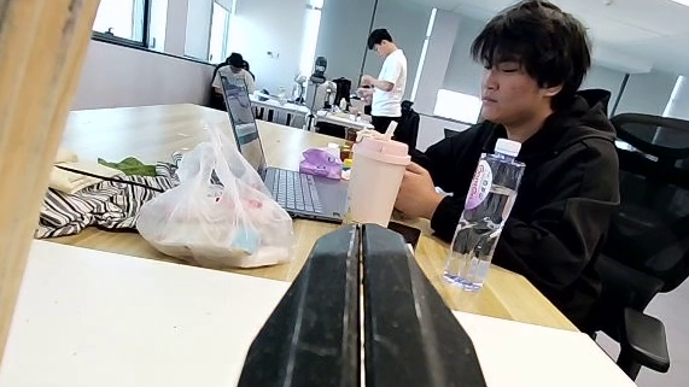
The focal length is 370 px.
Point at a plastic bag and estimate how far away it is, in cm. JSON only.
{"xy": [220, 218], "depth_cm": 47.2}
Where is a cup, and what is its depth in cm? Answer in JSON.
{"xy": [380, 160], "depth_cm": 56.9}
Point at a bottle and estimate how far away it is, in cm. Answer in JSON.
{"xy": [498, 173], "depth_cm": 51.8}
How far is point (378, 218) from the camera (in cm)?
60.9
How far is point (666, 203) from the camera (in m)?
1.00
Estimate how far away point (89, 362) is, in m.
0.28
